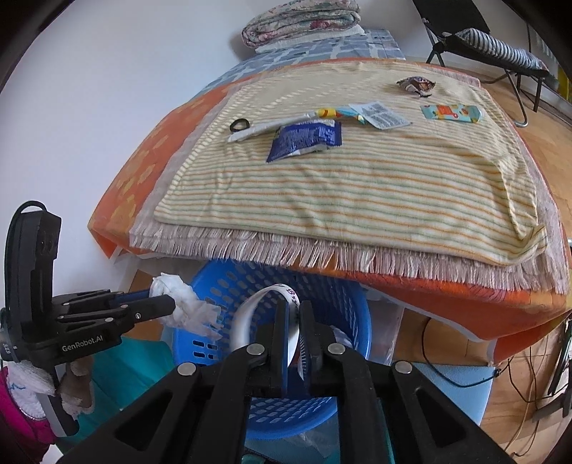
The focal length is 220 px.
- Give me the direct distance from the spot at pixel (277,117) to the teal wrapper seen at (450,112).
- Best guess: 0.281 m.
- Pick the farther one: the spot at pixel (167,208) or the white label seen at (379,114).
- The spot at pixel (167,208) is farther.
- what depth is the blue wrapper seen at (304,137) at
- The camera is 0.230 m from the blue wrapper seen at (304,137).
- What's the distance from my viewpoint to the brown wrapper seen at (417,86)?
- It's roughly 0.236 m from the lens.
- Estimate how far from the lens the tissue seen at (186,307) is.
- Around 0.175 m.
